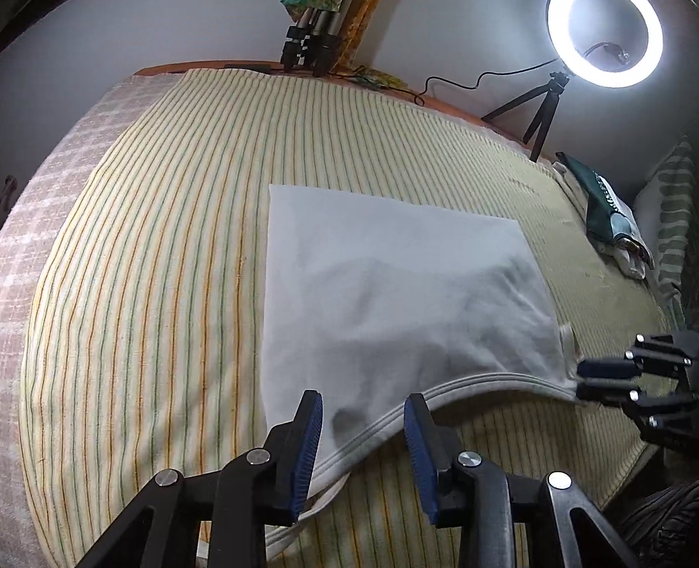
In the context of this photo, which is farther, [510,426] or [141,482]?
[510,426]

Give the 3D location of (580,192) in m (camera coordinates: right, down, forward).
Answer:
(0.399, -0.174, 0.409)

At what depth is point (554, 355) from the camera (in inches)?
7.44

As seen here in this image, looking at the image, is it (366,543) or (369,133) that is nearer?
(366,543)

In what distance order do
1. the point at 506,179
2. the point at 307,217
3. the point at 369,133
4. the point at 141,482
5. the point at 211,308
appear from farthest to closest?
the point at 506,179 > the point at 369,133 > the point at 307,217 > the point at 211,308 > the point at 141,482

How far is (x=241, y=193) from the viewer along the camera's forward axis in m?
0.21

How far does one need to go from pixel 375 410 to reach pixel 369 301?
57 millimetres

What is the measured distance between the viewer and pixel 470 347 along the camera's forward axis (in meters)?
0.16

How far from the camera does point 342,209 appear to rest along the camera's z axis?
0.21m

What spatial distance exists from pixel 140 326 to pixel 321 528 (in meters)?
0.14

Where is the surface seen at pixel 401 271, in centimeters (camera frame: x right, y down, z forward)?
(3.1, -0.8, 18.3)

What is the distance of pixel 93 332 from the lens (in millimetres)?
129

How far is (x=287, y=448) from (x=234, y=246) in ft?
0.47

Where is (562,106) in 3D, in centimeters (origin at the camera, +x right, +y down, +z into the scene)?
(46.0, -41.2, 47.3)

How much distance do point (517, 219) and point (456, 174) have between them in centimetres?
8.8

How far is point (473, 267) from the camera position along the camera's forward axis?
20.4cm

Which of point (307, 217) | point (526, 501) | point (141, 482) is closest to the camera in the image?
point (526, 501)

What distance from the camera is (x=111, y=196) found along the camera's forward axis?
0.18 metres

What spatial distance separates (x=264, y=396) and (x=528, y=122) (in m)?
0.71

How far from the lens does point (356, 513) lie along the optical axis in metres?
0.12

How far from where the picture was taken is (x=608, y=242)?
36.2 cm

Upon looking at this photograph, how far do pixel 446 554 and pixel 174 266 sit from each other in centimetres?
23.5
